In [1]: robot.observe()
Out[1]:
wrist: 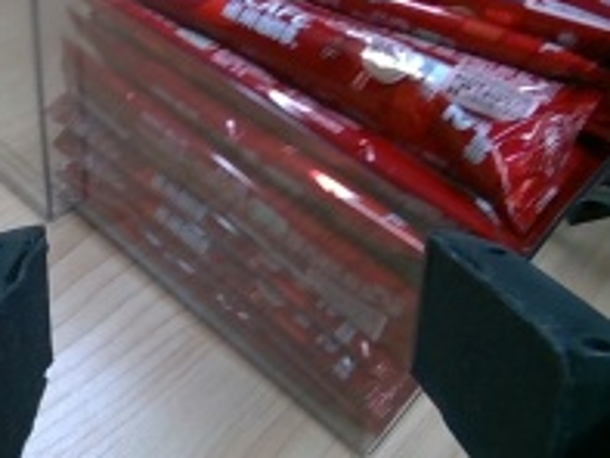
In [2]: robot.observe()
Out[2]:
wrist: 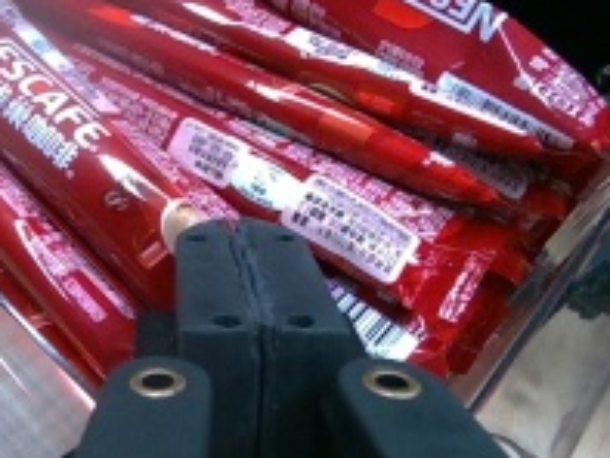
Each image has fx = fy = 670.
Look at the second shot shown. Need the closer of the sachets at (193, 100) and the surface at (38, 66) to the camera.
The closer one is the surface at (38, 66).
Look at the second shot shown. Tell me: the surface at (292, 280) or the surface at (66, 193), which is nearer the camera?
It's the surface at (292, 280).
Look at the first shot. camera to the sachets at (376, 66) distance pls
17.1cm.
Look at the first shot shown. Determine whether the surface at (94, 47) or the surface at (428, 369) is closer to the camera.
The surface at (428, 369), I think.
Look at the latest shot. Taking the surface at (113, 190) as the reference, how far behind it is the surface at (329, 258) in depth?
Something like 2.9cm.
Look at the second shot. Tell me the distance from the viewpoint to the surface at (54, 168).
11.6cm.
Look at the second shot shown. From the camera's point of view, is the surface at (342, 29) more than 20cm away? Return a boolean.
false
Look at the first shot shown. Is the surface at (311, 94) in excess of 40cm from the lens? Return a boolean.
false
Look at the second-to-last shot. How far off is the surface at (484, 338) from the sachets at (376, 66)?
It's about 9.8cm.
